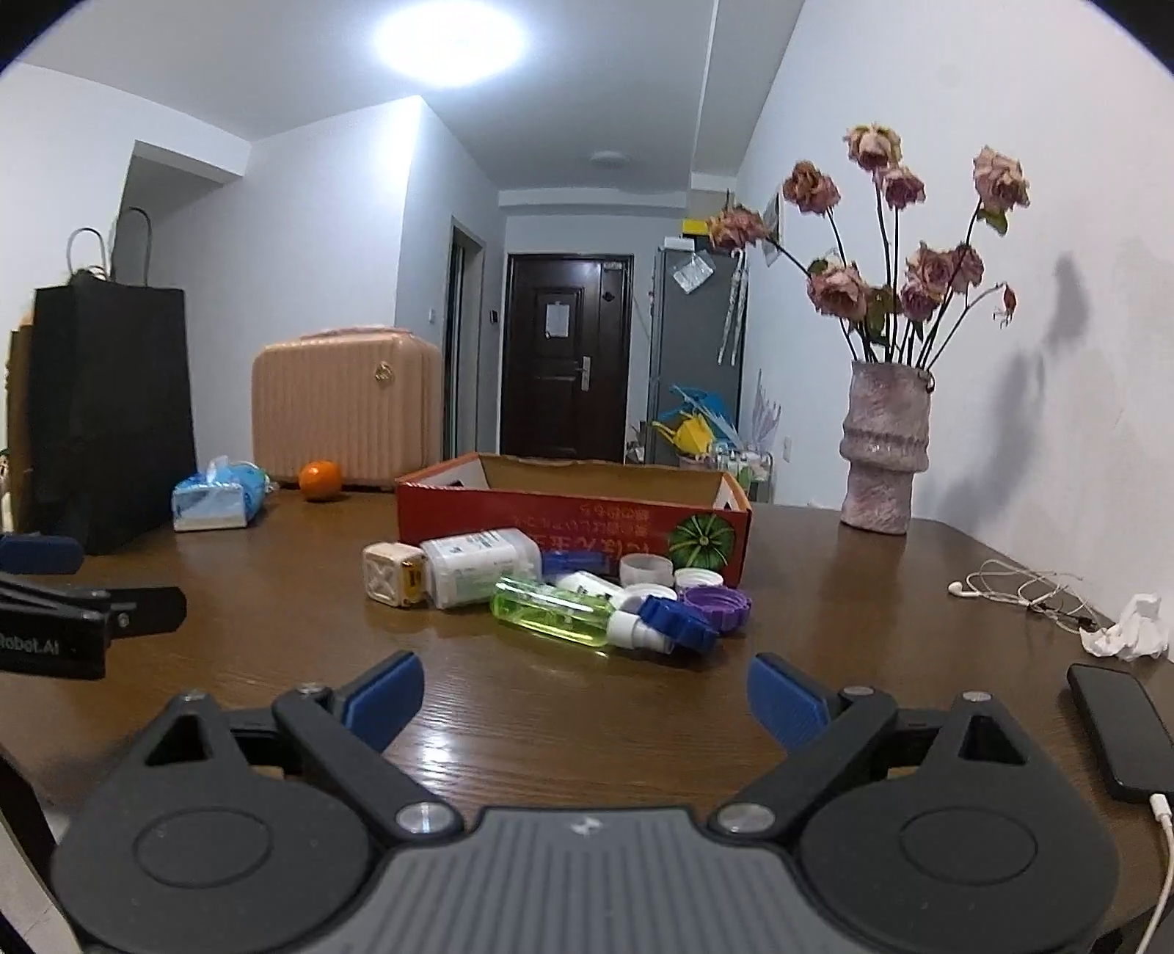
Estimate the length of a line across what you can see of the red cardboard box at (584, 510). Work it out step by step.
Real span: about 32.4 cm
Edge pixels: (397, 486), (748, 531)
Apparent span = sqrt((748 - 397)^2 + (531 - 486)^2) = 354 px
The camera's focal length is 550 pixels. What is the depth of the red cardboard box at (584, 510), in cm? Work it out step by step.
Distance from the camera = focal length * real span / apparent span = 550 * 32.4 / 354 = 50.3 cm
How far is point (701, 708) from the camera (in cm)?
29.2
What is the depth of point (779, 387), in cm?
218.7
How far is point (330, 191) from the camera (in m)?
2.589
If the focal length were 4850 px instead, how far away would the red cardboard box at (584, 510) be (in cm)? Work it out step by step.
Distance from the camera = focal length * real span / apparent span = 4850 * 32.4 / 354 = 443.9 cm
